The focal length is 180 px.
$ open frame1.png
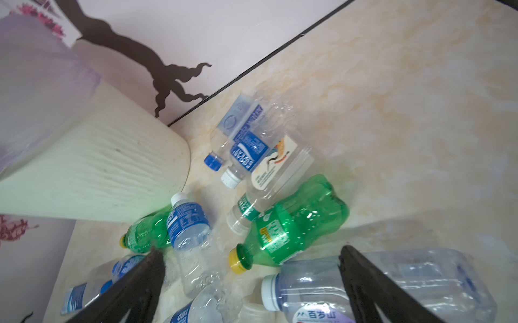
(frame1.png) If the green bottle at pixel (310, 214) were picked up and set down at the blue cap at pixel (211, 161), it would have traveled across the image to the left.
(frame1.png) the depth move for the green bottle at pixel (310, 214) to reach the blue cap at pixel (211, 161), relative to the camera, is farther
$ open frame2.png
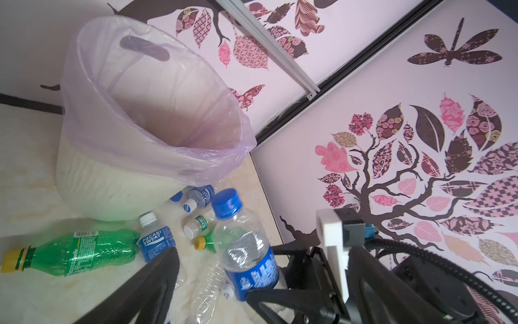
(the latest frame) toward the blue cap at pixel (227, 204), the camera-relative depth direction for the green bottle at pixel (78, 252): closer
